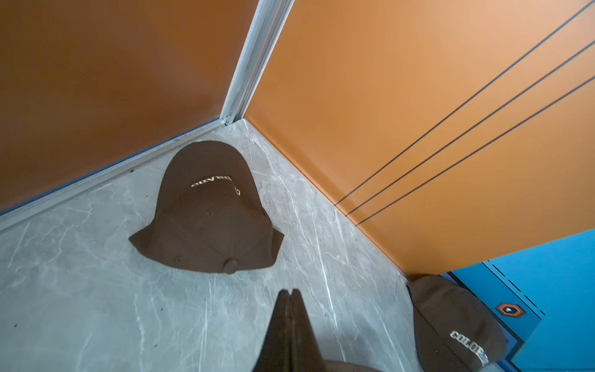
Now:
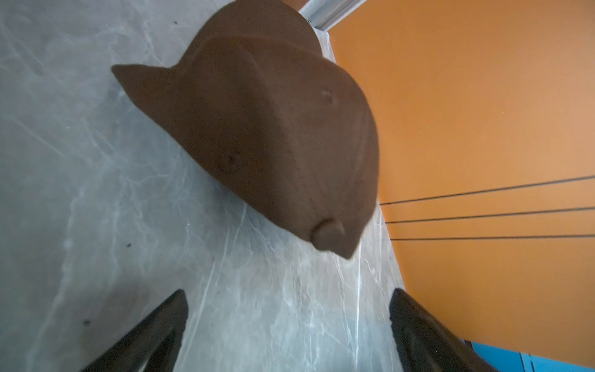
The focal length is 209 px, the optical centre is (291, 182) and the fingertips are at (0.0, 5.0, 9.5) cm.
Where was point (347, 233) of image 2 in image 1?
[236, 262]
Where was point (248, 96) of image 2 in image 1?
[175, 234]
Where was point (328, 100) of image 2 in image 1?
[207, 215]
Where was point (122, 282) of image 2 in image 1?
[164, 325]
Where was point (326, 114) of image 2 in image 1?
[209, 221]
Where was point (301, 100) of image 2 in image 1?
[194, 224]
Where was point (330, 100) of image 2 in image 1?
[210, 213]
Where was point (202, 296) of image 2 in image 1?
[204, 319]
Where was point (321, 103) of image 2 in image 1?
[205, 219]
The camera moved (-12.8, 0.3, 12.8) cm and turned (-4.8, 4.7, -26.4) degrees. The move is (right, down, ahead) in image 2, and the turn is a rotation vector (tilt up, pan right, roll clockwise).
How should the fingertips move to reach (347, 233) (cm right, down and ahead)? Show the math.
In image 1: (236, 262)
Lens distortion: small
Corrected for the turn = (236, 262) rotated by (4.8, -4.7, 26.4) degrees = (193, 209)
Disparity in x = 193 - 347 = -154 px
Pixels from centre = 193 - 291 = -98 px
Depth = (focal length * move right - pixels from centre * move ahead) / disparity = (209 * (-12.8) - (-98) * 12.8) / (-154) = (-2675.2 - (-1254.4)) / (-154) = -1420.8 / (-154) = 9.2 cm
Right of the camera ≈ 2.5 cm
Down from the camera ≈ 2.1 cm
From the fingertips = (right, down, depth) - fingertips = (2.5, 2.1, 9.2) - (0.0, 5.0, 9.5) = (2.5, -2.9, -0.3) cm
Is that point where the fingertips would close? no
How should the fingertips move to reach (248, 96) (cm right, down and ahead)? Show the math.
In image 1: (175, 234)
Lens distortion: small
Corrected for the turn = (175, 234) rotated by (4.8, -4.7, 26.4) degrees = (145, 155)
Disparity in x = 145 - 248 = -103 px
Pixels from centre = 145 - 291 = -146 px
Depth = (focal length * move right - pixels from centre * move ahead) / disparity = (209 * (-12.8) - (-146) * 12.8) / (-103) = (-2675.2 - (-1868.8)) / (-103) = -806.4 / (-103) = 7.8 cm
Right of the camera ≈ -1.6 cm
Down from the camera ≈ -3.0 cm
From the fingertips = (right, down, depth) - fingertips = (-1.6, -3.0, 7.8) - (0.0, 5.0, 9.5) = (-1.6, -8.0, -1.7) cm
Is that point where the fingertips would close? no
